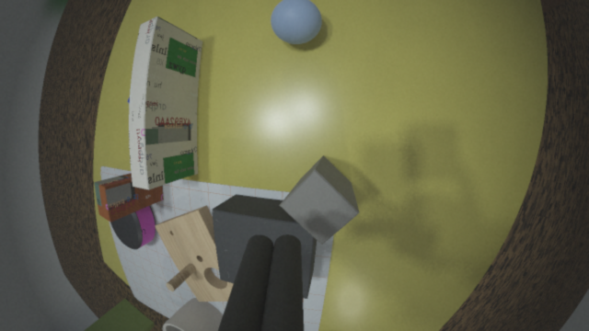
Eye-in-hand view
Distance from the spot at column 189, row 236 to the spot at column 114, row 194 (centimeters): 10
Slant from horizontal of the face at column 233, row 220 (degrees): 0
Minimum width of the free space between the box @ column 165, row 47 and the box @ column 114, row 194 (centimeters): 3
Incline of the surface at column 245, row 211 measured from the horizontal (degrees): 88
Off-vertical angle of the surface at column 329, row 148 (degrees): 90
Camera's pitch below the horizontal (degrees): 76
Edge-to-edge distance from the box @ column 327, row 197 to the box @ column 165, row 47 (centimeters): 11
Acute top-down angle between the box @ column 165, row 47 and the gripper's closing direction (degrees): 86
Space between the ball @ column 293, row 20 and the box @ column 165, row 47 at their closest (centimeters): 9
